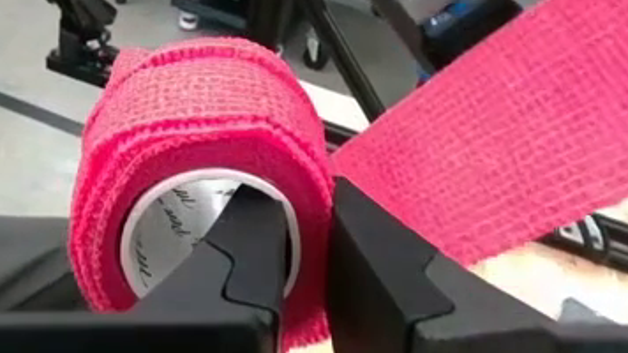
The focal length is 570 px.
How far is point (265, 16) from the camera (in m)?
0.639
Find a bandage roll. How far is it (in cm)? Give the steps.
Location: (201, 124)
Opposite edges: (77, 187), (329, 196)
Apparent size = sqrt((329 - 77)^2 + (196 - 187)^2) = 252 px
Real size: about 4.1 cm
Depth = focal length * real size / apparent size = 570 * 4.1 / 252 = 9.3 cm
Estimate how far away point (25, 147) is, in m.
1.926
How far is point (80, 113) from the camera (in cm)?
213.7
